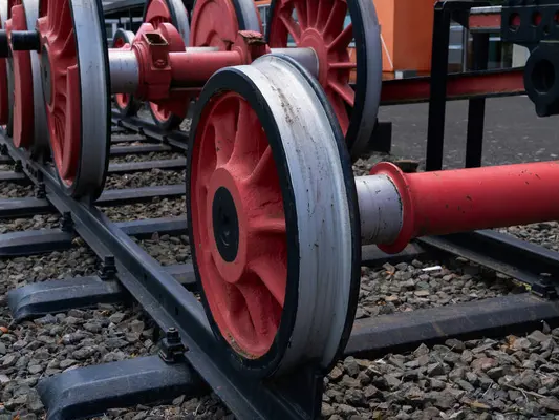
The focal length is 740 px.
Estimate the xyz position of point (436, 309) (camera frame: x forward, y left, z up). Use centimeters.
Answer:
(244, -52, -33)

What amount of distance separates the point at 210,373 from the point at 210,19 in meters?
3.41

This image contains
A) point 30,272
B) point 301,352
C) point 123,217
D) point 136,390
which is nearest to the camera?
point 301,352

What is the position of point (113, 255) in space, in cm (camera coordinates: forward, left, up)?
(298, 67, -18)

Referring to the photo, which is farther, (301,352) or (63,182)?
(63,182)

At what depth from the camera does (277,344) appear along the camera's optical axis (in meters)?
1.62

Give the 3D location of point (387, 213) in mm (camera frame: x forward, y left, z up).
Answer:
(1743, -256, -9)

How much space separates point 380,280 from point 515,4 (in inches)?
48.3

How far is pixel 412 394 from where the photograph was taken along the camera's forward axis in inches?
80.2

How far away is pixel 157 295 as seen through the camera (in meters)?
2.56

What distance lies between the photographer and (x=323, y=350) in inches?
64.0

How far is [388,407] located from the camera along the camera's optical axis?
1.99m

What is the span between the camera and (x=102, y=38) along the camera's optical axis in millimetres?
3148

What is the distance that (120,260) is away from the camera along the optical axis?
2.98 metres

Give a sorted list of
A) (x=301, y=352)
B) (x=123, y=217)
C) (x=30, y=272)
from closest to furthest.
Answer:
(x=301, y=352) → (x=30, y=272) → (x=123, y=217)

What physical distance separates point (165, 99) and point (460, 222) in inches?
110

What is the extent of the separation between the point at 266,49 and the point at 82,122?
4.57 ft

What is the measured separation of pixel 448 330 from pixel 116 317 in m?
1.16

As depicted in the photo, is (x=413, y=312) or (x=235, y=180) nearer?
(x=235, y=180)

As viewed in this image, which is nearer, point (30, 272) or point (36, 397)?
point (36, 397)

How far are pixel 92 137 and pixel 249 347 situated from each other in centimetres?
172

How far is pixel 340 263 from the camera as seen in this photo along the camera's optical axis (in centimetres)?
151

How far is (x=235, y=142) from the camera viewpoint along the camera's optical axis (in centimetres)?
186
